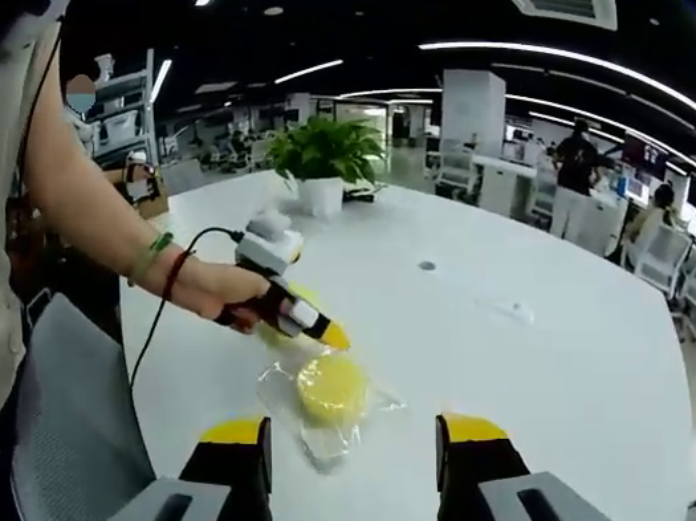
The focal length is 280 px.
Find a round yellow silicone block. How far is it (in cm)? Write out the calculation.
Pixel: (332, 383)
Edge pixels: (297, 389), (366, 389)
Apparent size = 366 - 297 = 69 px
True size ≈ 7.6 cm
Distance from the camera = focal length × true size / apparent size = 280 × 7.6 / 69 = 30.8 cm
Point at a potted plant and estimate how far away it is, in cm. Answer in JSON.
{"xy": [322, 154], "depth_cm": 73.7}
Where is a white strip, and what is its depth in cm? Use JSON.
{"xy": [332, 62], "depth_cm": 413.9}
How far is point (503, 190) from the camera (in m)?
2.63
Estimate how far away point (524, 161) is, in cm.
415.5
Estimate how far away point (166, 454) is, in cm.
23.9
